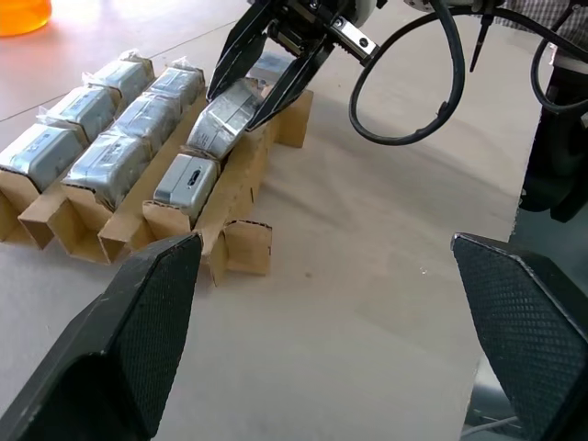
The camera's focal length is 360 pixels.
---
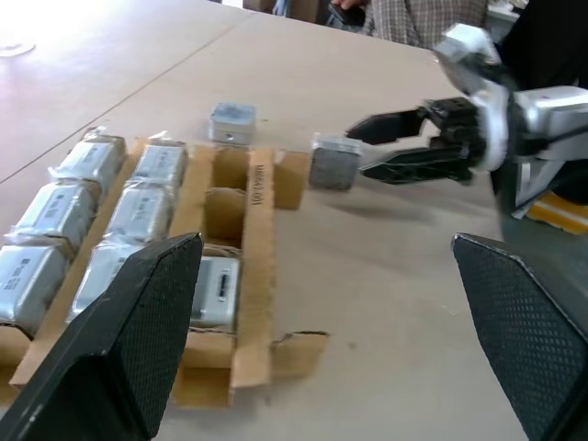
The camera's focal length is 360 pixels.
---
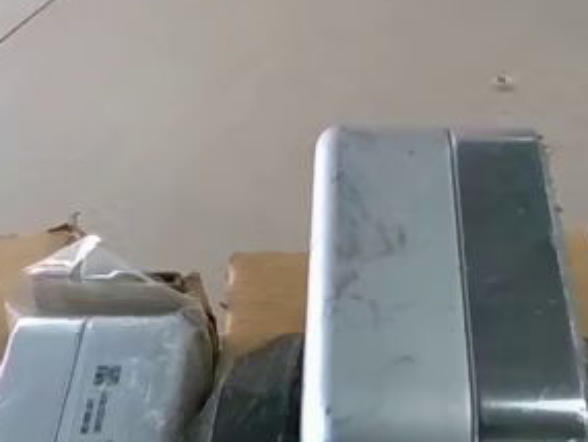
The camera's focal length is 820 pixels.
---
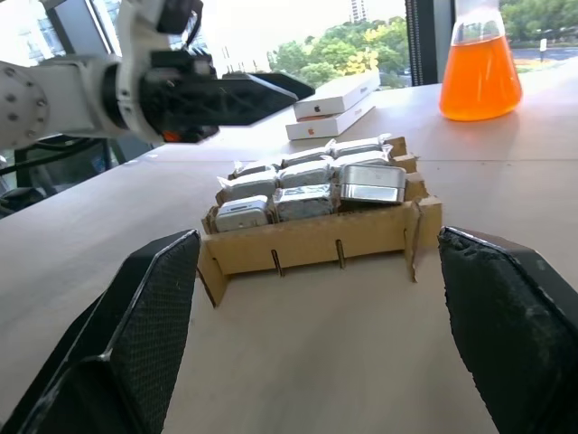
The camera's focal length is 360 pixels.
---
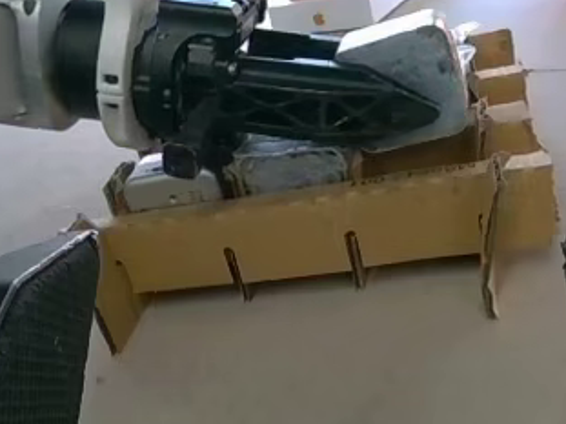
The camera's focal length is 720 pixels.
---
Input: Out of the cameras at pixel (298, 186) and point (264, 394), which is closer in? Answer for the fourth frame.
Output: Point (264, 394)
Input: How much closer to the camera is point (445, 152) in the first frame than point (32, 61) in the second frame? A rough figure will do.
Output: 0.08 meters
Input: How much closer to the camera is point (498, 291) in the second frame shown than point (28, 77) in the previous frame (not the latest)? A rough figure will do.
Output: 0.17 meters
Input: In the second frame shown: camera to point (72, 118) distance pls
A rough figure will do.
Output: 0.33 meters
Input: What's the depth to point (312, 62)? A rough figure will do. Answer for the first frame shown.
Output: 0.22 meters
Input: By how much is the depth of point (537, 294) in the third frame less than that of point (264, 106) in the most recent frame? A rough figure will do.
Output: 0.17 meters
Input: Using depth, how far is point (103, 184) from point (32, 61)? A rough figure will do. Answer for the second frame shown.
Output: 0.29 meters
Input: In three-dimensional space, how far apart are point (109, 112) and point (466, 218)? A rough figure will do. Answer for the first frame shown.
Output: 0.26 meters
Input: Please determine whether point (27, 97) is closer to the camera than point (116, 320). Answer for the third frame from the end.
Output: No
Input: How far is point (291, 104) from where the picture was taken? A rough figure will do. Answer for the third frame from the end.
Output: 0.21 meters
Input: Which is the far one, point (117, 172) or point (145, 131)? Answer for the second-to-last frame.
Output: Point (117, 172)
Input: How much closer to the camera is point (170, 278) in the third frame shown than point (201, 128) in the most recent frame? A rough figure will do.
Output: 0.14 meters
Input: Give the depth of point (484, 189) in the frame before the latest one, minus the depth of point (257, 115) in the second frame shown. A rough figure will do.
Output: -0.09 meters
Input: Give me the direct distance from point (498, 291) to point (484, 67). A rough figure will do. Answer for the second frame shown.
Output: 0.24 meters
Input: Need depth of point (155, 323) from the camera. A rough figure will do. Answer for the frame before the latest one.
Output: 0.07 meters
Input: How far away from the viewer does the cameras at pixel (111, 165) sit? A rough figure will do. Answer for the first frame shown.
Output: 0.20 meters
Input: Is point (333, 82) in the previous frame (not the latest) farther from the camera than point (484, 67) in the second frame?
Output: Yes
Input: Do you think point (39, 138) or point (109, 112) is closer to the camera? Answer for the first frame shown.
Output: Point (39, 138)
